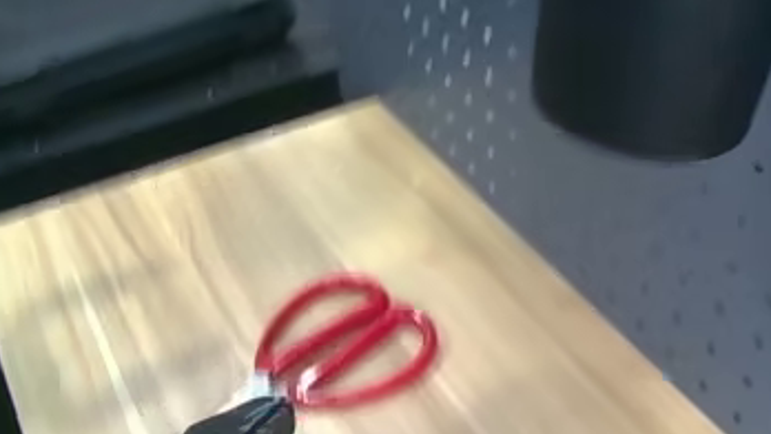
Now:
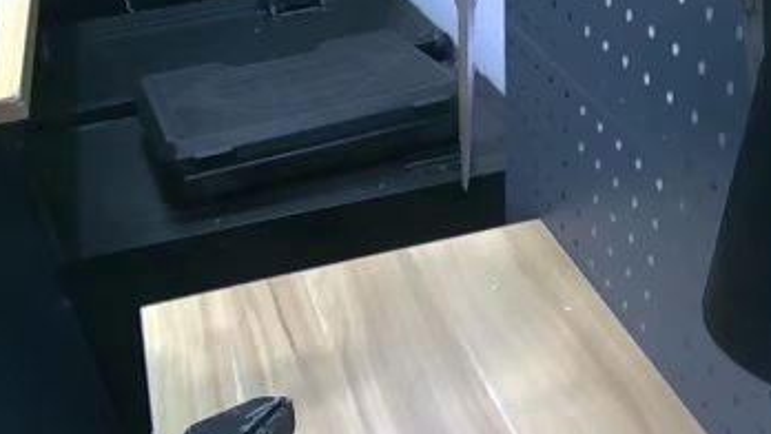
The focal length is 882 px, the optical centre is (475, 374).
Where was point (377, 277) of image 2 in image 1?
[218, 176]
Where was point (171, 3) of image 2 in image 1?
out of view
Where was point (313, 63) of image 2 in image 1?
out of view
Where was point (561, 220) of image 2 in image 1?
[398, 95]
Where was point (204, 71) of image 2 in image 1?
out of view
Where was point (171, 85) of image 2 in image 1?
out of view
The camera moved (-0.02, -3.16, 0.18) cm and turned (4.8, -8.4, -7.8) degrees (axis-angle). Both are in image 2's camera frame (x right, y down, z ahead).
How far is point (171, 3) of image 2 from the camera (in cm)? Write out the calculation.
Same point in image 1: out of view, so can't triangulate
Depth ~ 134.6 cm
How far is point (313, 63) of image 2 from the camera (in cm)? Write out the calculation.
Same point in image 1: out of view, so can't triangulate
Depth ~ 101.1 cm
